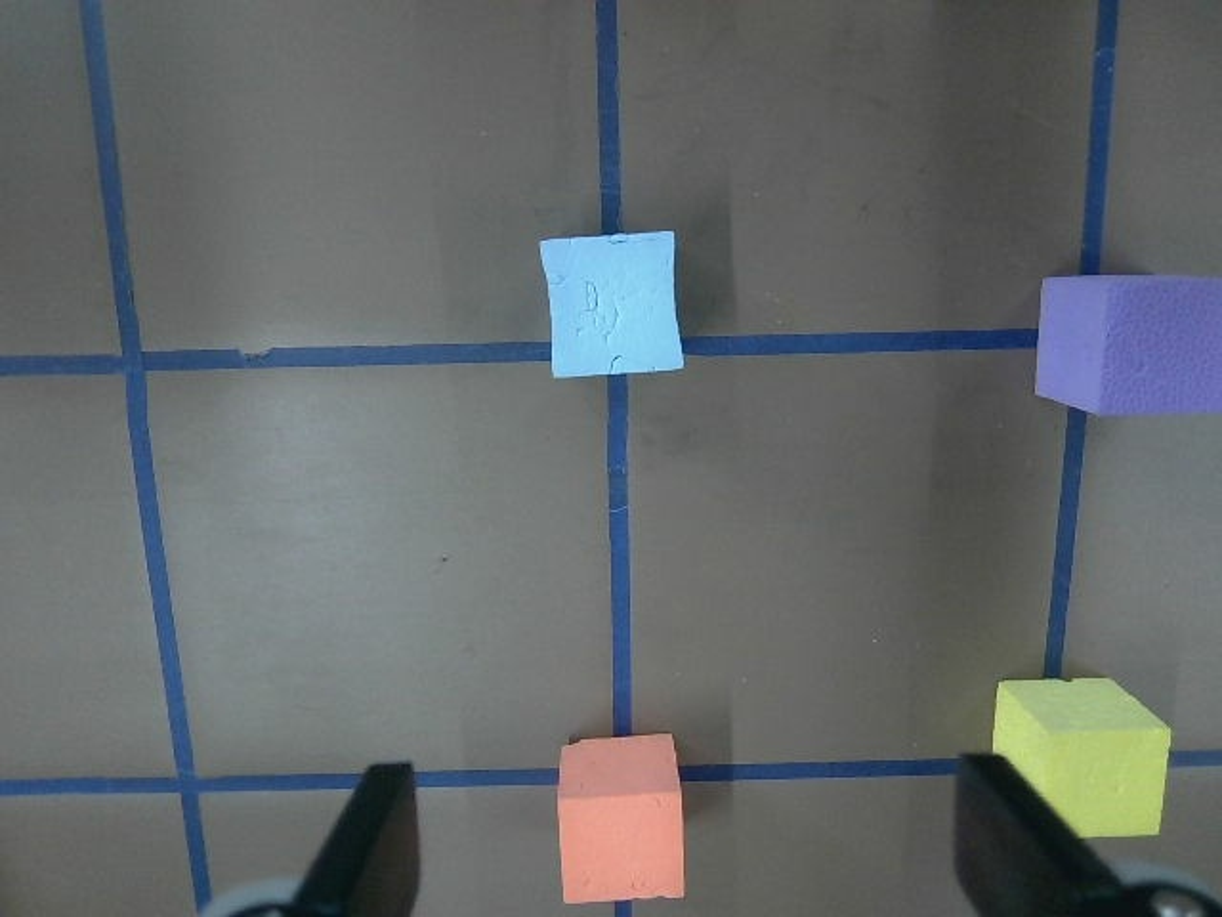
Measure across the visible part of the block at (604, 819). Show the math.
Actual size ≈ 5.9 cm
Edge pixels: (560, 822), (680, 815)
Apparent size = √((680 − 560)² + (822 − 815)²) = 120 px
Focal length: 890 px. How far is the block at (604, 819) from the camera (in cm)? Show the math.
Depth = focal length × actual size / apparent size = 890 × 5.9 / 120 = 43.8 cm
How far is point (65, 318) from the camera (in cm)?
44.4
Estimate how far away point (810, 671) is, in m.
0.486
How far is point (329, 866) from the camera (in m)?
0.114
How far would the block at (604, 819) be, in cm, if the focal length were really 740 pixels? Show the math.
Depth = focal length × actual size / apparent size = 740 × 5.9 / 120 = 36.4 cm
